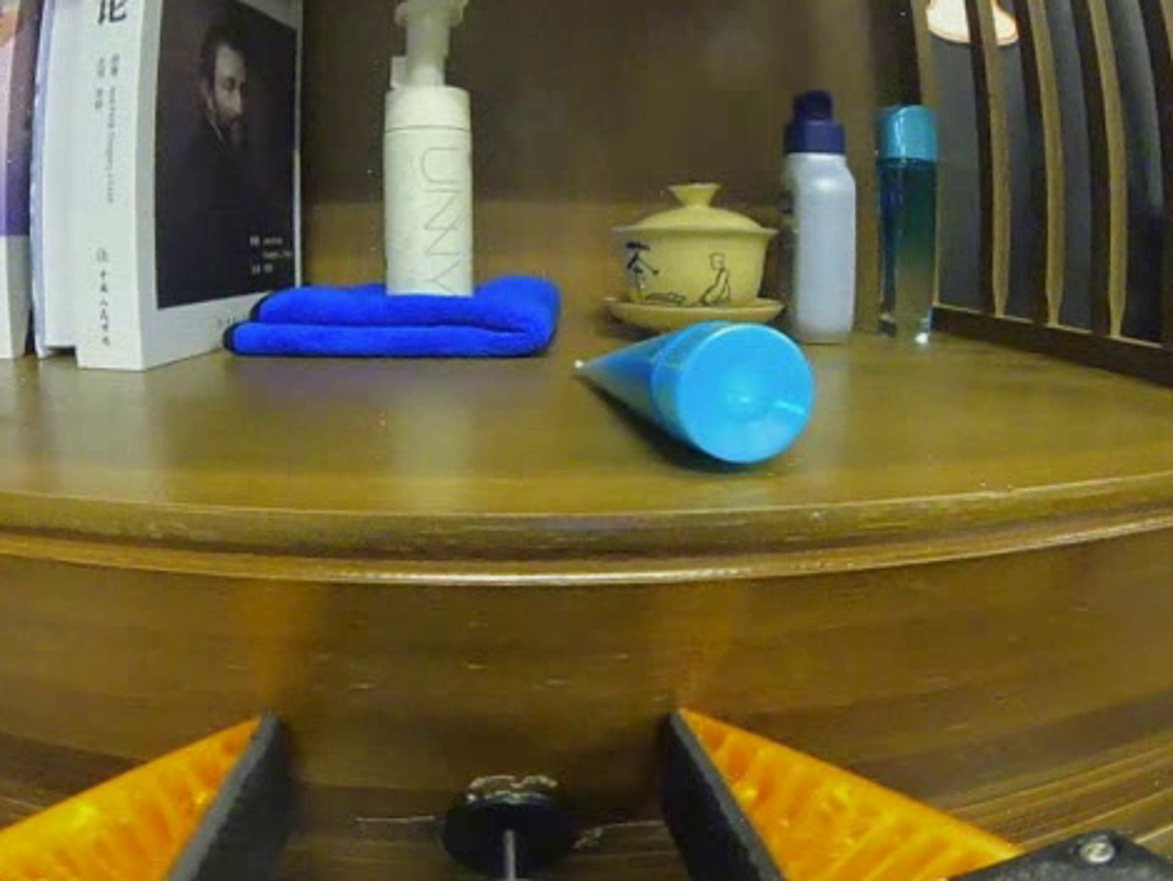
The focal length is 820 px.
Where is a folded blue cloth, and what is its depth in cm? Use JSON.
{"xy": [398, 319], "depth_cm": 34.4}
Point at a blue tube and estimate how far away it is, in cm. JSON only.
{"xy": [711, 389], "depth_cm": 16.7}
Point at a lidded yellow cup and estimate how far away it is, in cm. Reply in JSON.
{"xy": [696, 256], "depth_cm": 36.0}
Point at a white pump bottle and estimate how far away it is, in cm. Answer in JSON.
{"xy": [428, 151], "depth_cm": 37.4}
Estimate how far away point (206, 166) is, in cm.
34.6
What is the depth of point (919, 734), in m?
0.138
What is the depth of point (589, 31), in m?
0.458
